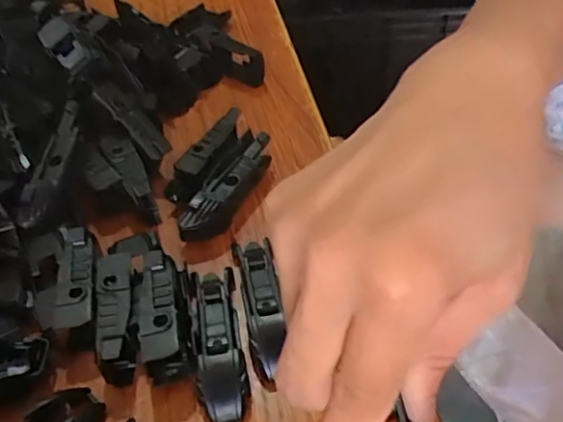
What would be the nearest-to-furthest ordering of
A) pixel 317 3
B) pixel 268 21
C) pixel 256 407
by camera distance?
1. pixel 256 407
2. pixel 268 21
3. pixel 317 3

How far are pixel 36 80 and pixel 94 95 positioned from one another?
0.034 m

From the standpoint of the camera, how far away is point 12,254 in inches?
10.93

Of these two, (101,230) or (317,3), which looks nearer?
(101,230)

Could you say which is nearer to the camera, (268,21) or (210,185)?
(210,185)

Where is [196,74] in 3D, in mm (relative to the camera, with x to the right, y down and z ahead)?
(-52, -84, 371)

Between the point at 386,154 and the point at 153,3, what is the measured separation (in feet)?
1.156

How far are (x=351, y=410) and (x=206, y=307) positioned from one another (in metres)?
0.102

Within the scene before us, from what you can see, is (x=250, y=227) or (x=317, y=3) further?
(x=317, y=3)

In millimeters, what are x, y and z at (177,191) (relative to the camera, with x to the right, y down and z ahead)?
(-53, -10, 307)

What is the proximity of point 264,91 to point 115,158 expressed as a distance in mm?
113

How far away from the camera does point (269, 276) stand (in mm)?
270

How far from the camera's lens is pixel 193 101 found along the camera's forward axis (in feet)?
1.227

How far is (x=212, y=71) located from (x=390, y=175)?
9.36 inches

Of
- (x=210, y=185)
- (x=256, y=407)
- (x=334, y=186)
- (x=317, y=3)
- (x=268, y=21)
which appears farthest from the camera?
(x=317, y=3)

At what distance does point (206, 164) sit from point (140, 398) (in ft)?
0.388

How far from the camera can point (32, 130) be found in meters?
0.319

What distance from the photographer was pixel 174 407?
238 millimetres

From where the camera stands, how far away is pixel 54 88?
32.9 centimetres

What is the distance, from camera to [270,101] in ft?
1.227

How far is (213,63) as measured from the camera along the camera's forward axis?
14.87 inches

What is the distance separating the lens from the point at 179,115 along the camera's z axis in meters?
0.365

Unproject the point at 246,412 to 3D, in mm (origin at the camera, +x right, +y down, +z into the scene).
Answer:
(-14, 80, 237)
